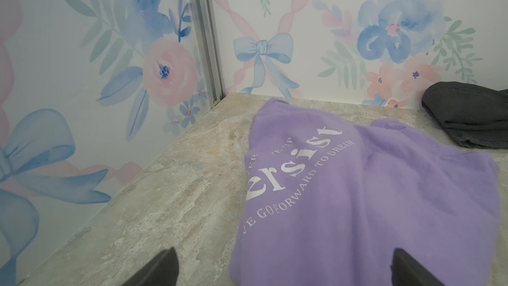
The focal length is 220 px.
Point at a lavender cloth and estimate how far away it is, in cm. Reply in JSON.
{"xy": [301, 239], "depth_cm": 17.3}
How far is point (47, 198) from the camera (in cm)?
25.3
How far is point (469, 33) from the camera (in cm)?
40.0
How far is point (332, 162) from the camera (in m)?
0.232
